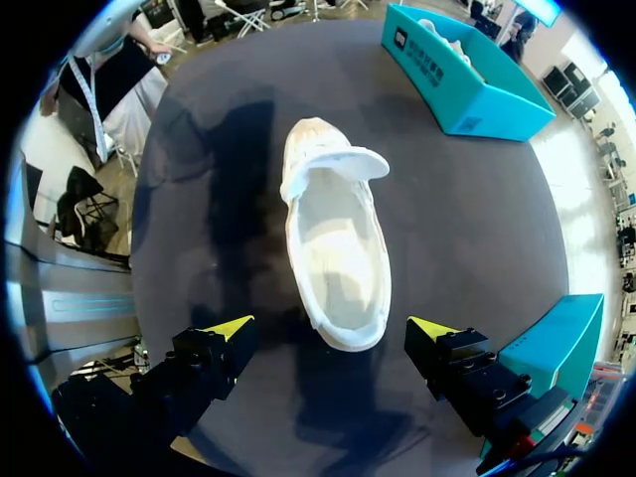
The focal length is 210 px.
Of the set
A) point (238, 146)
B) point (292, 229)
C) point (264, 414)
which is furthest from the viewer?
point (238, 146)

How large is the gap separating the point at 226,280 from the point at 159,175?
274 millimetres

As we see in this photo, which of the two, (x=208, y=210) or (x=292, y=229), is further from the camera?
(x=208, y=210)

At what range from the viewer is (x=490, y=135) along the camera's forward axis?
0.983 ft

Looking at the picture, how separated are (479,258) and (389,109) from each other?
29.9cm

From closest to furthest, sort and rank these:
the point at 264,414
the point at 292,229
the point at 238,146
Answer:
the point at 292,229 < the point at 264,414 < the point at 238,146

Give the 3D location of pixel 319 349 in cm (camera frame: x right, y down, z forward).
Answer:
(-1.7, 14.0, 25.5)

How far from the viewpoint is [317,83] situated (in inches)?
12.72

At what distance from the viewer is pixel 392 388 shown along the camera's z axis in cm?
24.4

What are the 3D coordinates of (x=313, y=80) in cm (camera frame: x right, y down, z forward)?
(-3.7, -32.8, 32.5)

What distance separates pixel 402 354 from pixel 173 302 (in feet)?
1.192

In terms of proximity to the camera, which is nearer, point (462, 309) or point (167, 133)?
point (462, 309)

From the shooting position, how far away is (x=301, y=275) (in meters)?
0.175

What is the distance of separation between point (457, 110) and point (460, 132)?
0.060 metres

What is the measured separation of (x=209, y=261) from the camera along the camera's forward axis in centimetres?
27.1

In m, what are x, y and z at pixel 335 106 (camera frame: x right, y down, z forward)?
(0.006, -0.243, 0.312)

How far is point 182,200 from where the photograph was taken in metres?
0.287

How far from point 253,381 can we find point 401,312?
23.7cm

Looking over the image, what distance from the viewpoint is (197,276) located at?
268mm

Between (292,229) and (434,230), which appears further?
(434,230)

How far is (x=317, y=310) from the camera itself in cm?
17.4

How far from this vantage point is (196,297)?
0.863 feet

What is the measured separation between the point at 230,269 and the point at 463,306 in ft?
1.141
